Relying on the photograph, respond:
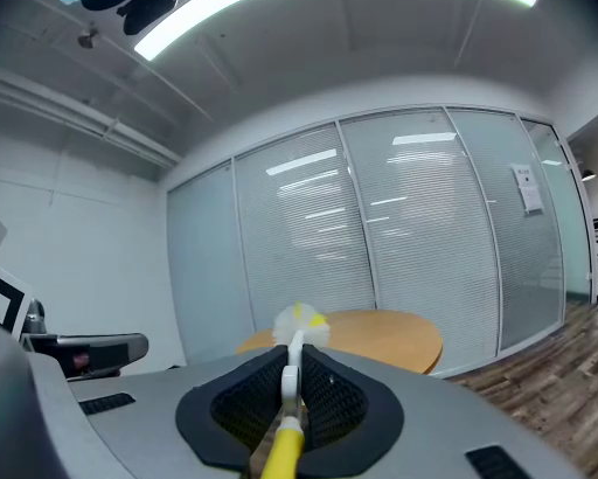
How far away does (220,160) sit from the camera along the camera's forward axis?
170.6 centimetres

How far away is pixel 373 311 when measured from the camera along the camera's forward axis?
3.465ft

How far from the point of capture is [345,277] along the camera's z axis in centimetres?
126.2

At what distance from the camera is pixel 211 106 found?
1.896 meters

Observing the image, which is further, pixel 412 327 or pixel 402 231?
pixel 402 231

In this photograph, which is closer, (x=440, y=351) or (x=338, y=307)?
(x=440, y=351)

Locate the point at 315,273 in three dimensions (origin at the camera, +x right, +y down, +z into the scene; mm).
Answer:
(130, 261, 1323)

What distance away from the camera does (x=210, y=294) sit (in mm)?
1557

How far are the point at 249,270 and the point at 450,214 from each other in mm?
1673

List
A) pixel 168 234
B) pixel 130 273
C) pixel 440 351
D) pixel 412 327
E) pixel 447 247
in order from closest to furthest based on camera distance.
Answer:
pixel 440 351, pixel 412 327, pixel 447 247, pixel 130 273, pixel 168 234

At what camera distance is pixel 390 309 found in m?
1.133

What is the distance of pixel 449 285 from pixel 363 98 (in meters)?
1.748

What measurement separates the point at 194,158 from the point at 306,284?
6.309 feet

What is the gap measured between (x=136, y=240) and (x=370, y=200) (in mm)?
2334

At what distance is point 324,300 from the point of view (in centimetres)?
127.6

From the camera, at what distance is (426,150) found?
3.954 feet

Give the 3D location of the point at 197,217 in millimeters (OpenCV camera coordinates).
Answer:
(-1064, -245, 1721)

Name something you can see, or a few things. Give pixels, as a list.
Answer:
- brush (289, 380)
